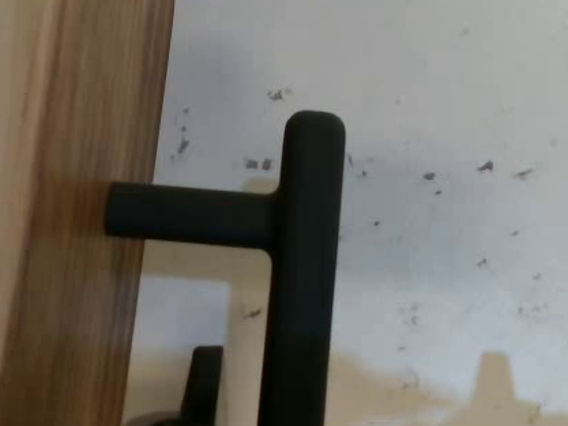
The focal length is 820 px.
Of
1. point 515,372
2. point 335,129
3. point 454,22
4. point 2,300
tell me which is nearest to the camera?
point 2,300

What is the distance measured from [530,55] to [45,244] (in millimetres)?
182

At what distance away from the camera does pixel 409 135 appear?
0.27m

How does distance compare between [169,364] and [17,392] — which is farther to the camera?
[169,364]

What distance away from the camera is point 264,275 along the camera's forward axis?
0.26 m

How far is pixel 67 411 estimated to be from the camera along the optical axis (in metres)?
0.18

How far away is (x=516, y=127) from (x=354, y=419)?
0.11 metres

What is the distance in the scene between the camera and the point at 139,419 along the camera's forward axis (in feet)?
0.83

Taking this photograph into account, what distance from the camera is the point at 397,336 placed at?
256mm

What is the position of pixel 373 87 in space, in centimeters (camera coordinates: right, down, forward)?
(3.0, -4.2, 27.5)

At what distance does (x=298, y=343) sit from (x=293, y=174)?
1.55 inches

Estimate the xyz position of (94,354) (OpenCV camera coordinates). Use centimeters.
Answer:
(-4.8, 3.6, 20.7)

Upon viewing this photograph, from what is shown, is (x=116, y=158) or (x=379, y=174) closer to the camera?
(x=116, y=158)

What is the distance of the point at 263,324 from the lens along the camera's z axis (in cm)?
25.9

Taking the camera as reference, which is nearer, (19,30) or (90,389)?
(19,30)

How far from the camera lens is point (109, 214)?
198 millimetres

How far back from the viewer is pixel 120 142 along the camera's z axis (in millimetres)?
217

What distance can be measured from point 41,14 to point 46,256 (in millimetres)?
46

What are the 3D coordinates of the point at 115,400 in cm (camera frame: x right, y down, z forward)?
(-4.9, 5.5, 23.8)

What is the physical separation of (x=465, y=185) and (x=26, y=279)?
15.9 centimetres

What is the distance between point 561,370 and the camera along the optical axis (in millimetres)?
252

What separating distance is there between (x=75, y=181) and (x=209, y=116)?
10.4 cm

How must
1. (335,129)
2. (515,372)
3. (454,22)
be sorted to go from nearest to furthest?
(335,129), (515,372), (454,22)
